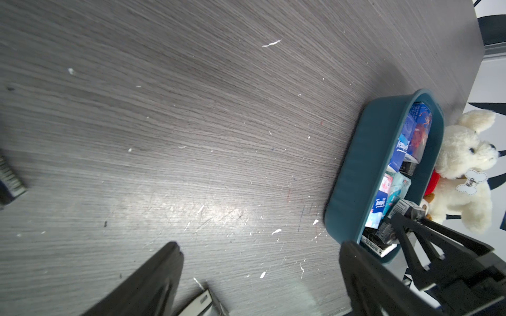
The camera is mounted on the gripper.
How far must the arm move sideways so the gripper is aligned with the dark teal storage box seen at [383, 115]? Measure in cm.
Right 17.1 centimeters
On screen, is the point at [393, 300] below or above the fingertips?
Below
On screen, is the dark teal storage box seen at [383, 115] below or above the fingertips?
Above
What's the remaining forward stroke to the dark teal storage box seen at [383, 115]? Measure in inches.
6.7 inches
